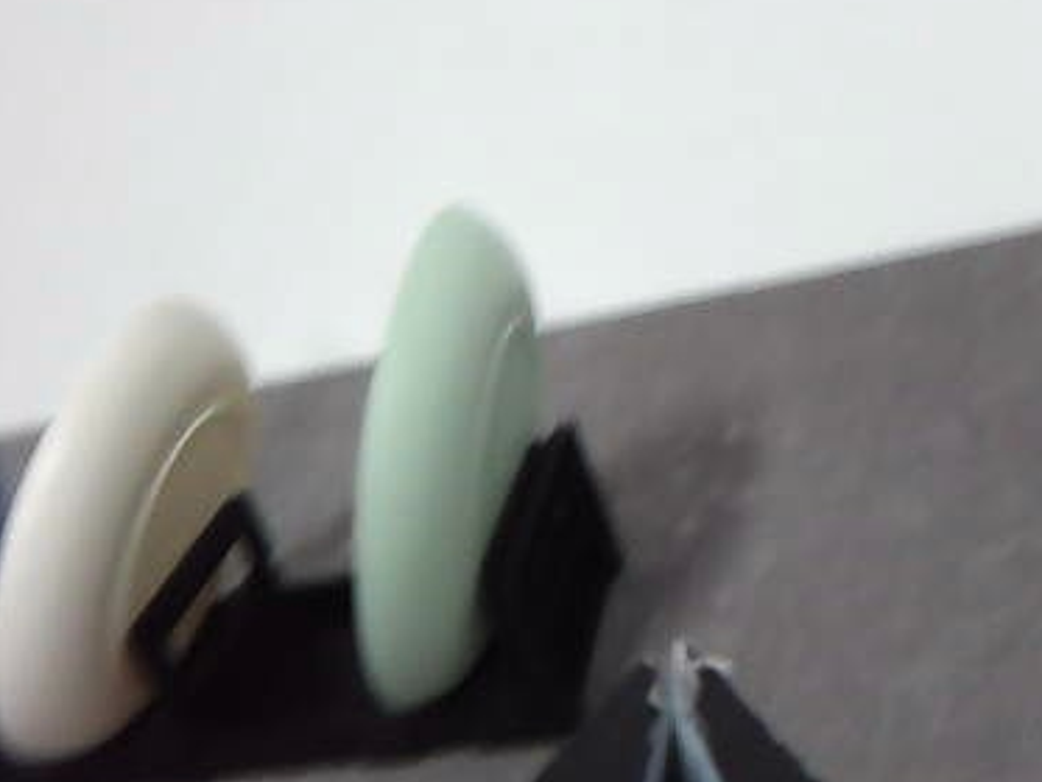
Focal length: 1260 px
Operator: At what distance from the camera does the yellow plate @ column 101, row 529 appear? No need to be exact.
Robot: I'd estimate 44 centimetres.
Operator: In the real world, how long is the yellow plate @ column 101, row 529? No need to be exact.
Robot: 18 centimetres, roughly.
